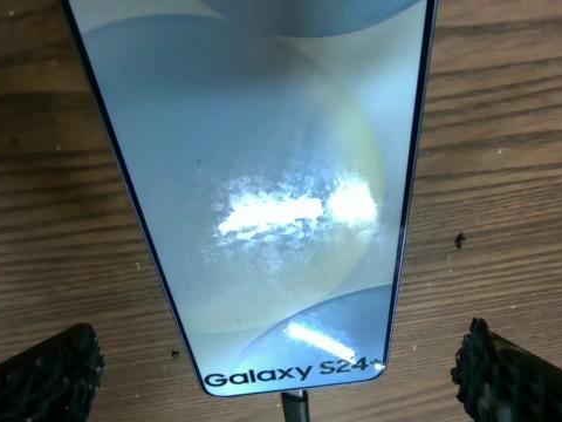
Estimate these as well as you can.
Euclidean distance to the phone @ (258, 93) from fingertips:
61 mm
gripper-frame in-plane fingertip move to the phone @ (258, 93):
left: 5 mm / up: 58 mm
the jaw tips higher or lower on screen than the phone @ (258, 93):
lower
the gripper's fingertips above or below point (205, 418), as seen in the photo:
above
